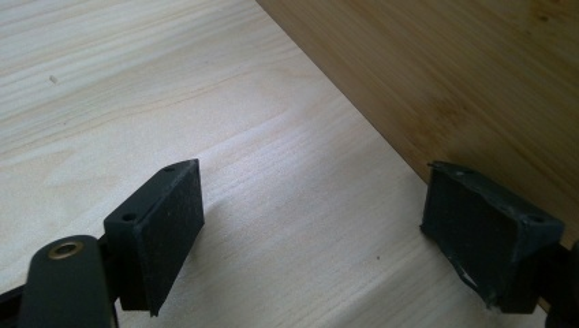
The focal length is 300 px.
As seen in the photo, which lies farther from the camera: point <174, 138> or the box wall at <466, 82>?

point <174, 138>

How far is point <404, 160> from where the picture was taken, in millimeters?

approx. 158 millimeters

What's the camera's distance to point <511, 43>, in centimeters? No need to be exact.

approx. 9 centimeters

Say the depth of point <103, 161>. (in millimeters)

approx. 155 millimeters

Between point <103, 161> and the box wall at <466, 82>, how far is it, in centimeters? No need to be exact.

approx. 17 centimeters

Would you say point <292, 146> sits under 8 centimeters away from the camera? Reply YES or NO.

NO

